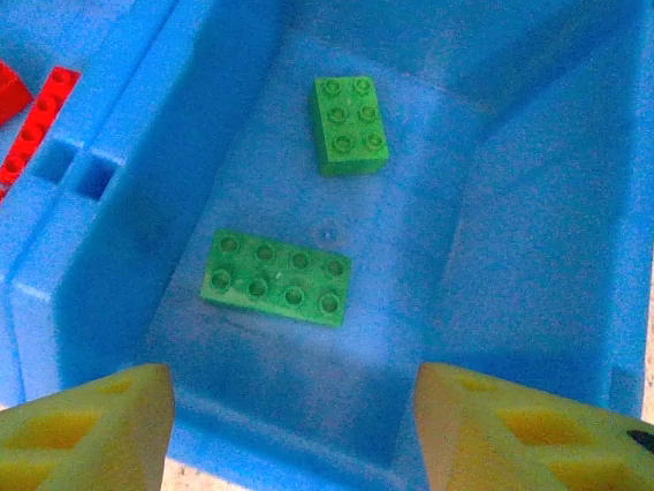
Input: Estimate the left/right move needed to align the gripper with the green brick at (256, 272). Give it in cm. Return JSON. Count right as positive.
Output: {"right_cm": -1.6}
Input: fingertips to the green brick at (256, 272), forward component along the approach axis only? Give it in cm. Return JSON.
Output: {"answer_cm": 10.0}
